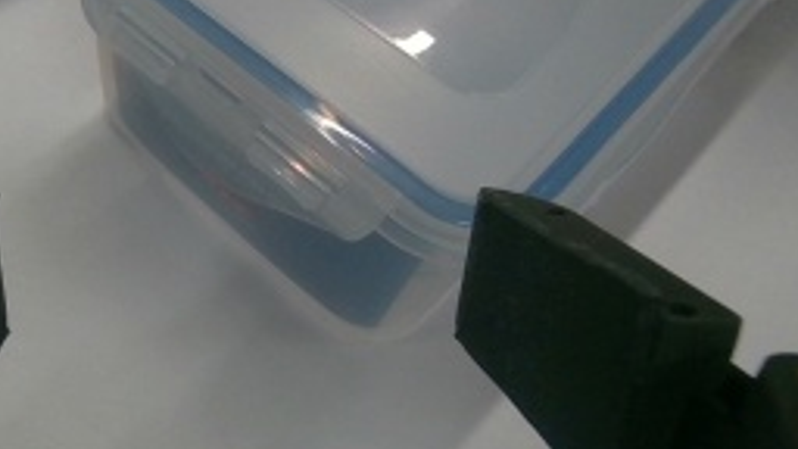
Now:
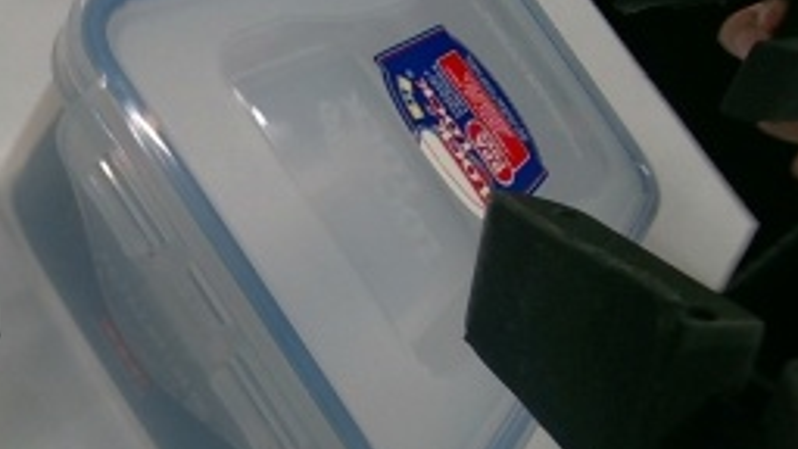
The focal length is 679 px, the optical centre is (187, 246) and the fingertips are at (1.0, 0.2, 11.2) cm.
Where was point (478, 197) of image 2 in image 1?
out of view
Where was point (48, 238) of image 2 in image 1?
[144, 124]
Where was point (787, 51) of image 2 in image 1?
out of view
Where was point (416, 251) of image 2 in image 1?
out of view
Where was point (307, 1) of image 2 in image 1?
out of view
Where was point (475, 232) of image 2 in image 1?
out of view
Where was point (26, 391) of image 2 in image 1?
[158, 252]
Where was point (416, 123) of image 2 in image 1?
out of view
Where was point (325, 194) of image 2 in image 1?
out of view
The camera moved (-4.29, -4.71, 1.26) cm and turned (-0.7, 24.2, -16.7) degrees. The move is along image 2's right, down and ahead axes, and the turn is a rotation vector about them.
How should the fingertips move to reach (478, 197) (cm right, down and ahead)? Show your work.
In image 1: out of view, so can't triangulate
Depth by eye ≈ 15.9 cm
Right of the camera = (x - centre x) × depth / focal length = (478 - 187) × 15.9 / 679 = 6.8 cm
Down from the camera = (y - centre y) × depth / focal length = (197 - 246) × 15.9 / 679 = -1.1 cm
Offset = (right, down, depth) - fingertips = (6.8, -1.1, 15.9) - (1.0, 0.2, 11.2) = (5.8, -1.3, 4.7) cm
Between the fingers? no
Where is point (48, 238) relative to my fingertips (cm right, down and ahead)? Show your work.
In image 1: (144, 124)
Lens distortion: small
Without the rotation = (144, 124) rotated by (0.7, -24.2, 16.7) degrees = (-121, 48)
Shift in y = 48 - 238 = -190 px
Pixels from centre = 48 - 246 = -198 px
Depth = (focal length × move down - pixels from centre × move ahead) / shift = (679 × (-4.71) - (-198) × 1.26) / (-190) = (-3198.09 - (-249.48)) / (-190) = -2948.61 / (-190) = 15.5 cm
Right of the camera = (x - centre x) × depth / focal length = (48 - 187) × 15.5 / 679 = -3.2 cm
Down from the camera = (y - centre y) × depth / focal length = (238 - 246) × 15.5 / 679 = -0.2 cm
Offset = (right, down, depth) - fingertips = (-3.2, -0.2, 15.5) - (1.0, 0.2, 11.2) = (-4.2, -0.4, 4.3) cm
Between the fingers? no
